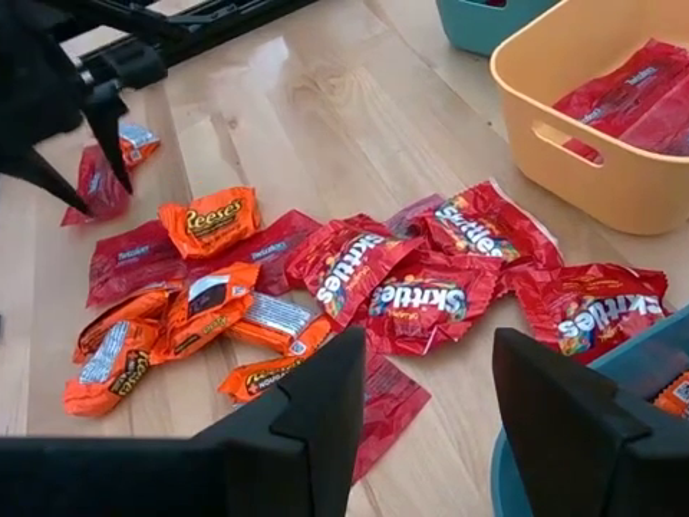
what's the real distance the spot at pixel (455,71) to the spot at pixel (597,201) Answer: Around 20.0 cm
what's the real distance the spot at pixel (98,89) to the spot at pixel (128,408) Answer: Around 22.1 cm
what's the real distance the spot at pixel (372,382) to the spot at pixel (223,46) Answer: Around 44.1 cm
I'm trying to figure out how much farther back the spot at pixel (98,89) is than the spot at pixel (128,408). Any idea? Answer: Around 4.8 cm
